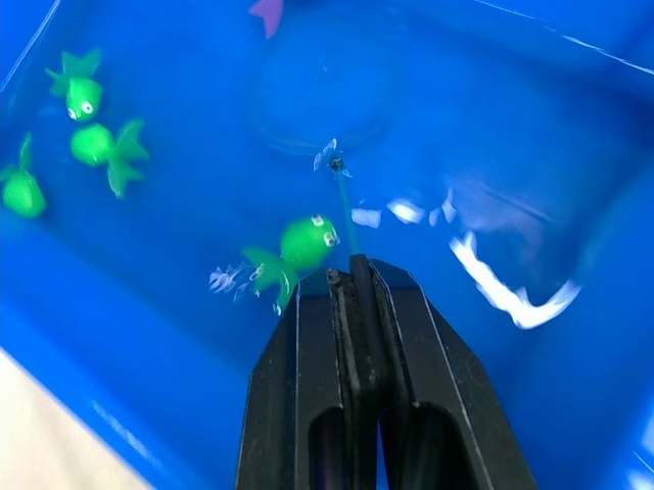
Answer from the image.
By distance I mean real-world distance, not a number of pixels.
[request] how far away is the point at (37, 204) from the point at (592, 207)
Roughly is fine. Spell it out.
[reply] two hundred nineteen millimetres
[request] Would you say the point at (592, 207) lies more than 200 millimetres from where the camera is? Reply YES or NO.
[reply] NO
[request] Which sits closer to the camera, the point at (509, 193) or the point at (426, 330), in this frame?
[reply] the point at (426, 330)
